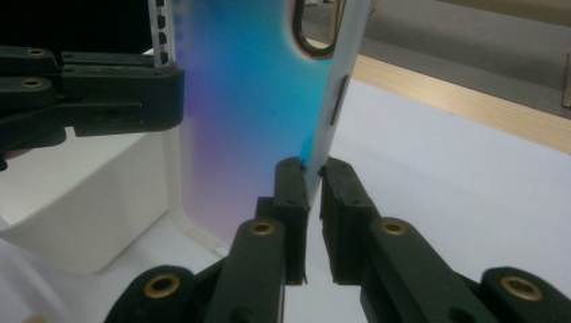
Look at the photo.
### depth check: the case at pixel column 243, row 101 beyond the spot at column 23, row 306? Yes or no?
No

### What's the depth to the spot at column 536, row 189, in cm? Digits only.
28.3

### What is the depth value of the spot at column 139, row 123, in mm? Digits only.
107

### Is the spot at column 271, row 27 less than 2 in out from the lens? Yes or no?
No

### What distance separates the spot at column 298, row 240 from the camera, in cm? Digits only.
7.6

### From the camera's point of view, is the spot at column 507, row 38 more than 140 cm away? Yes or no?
Yes

